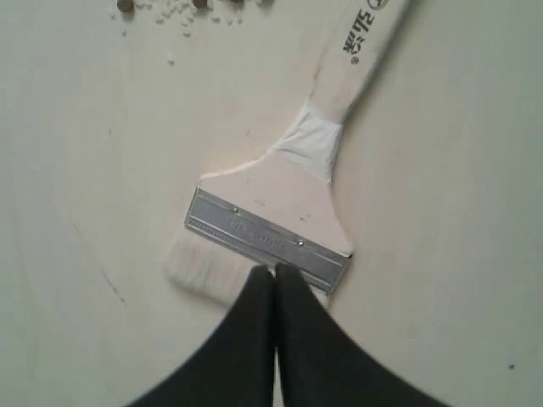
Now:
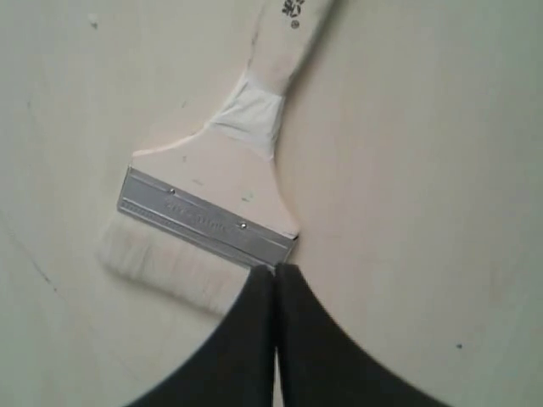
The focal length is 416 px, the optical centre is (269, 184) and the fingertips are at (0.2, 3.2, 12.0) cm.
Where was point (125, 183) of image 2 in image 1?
[193, 202]
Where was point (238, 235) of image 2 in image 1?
[296, 252]
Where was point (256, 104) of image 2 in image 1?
[316, 132]
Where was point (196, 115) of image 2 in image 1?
[259, 142]
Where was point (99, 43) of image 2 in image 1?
[174, 79]
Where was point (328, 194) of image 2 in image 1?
[382, 216]
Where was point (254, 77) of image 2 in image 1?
[316, 108]
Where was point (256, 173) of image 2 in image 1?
[314, 195]
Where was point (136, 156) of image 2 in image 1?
[204, 178]
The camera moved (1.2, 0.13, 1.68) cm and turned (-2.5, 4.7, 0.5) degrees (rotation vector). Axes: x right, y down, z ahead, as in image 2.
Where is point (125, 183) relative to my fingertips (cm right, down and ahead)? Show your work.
Same point in image 1: (193, 202)
Lens distortion: small
Corrected for the turn = (193, 202) rotated by (2.5, -4.7, -0.5) degrees = (157, 185)
Shift in x = 157 - 125 = 32 px
Pixels from centre = 157 - 269 = -112 px
Depth = (focal length · move right - pixels from centre · move ahead) / shift = (416 · 1.2 - (-112) · 1.68) / 32 = (499.2 - (-188.16)) / 32 = 687.36 / 32 = 21.5 cm
Right of the camera = (x - centre x) · depth / focal length = (125 - 269) · 21.5 / 416 = -7.4 cm
Down from the camera = (y - centre y) · depth / focal length = (183 - 184) · 21.5 / 416 = -0.1 cm
From the fingertips = (right, down, depth) - fingertips = (-7.4, -0.1, 21.5) - (0.2, 3.2, 12.0) = (-7.6, -3.3, 9.5) cm
Would closing now pinch that exact spot? no
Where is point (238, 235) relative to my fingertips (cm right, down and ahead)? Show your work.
Same point in image 1: (296, 252)
Lens distortion: small
Corrected for the turn = (296, 252) rotated by (2.5, -4.7, -0.5) degrees = (262, 233)
Shift in x = 262 - 238 = 24 px
Pixels from centre = 262 - 269 = -7 px
Depth = (focal length · move right - pixels from centre · move ahead) / shift = (416 · 1.2 - (-7) · 1.68) / 24 = (499.2 - (-11.76)) / 24 = 510.96 / 24 = 21.3 cm
Right of the camera = (x - centre x) · depth / focal length = (238 - 269) · 21.3 / 416 = -1.6 cm
Down from the camera = (y - centre y) · depth / focal length = (235 - 184) · 21.3 / 416 = 2.6 cm
From the fingertips = (right, down, depth) - fingertips = (-1.6, 2.6, 21.3) - (0.2, 3.2, 12.0) = (-1.8, -0.6, 9.3) cm
Would closing now pinch that exact spot? no
